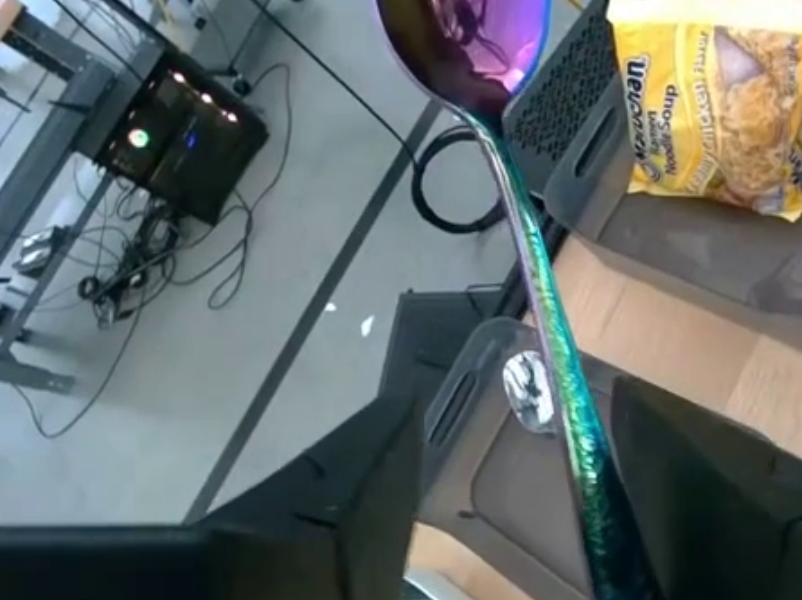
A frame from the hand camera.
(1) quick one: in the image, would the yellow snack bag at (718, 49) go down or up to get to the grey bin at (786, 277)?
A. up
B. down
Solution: B.
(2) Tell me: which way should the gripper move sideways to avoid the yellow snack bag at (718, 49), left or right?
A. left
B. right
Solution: A.
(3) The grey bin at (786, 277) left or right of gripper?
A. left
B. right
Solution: B.
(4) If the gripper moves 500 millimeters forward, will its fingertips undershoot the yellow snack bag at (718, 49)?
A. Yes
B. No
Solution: B.
